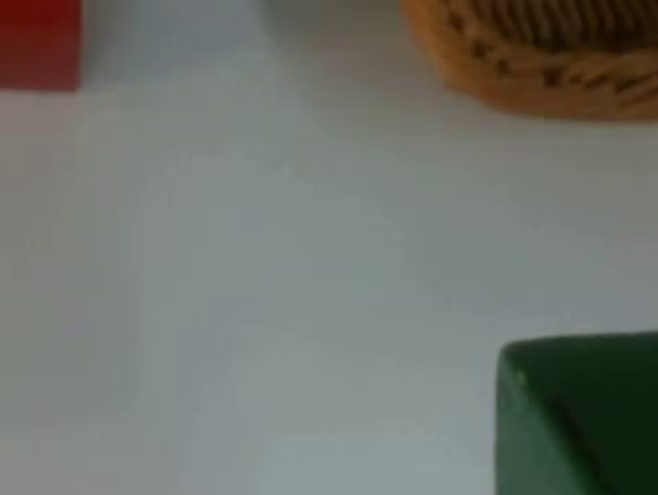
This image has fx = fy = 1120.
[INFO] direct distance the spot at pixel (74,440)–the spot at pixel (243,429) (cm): 4.6
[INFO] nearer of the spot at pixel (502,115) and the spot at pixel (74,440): spot at pixel (74,440)
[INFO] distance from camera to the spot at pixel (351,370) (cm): 31.8
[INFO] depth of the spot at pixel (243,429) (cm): 30.8
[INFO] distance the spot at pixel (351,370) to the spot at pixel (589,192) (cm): 9.2
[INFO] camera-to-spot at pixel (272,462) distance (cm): 30.9
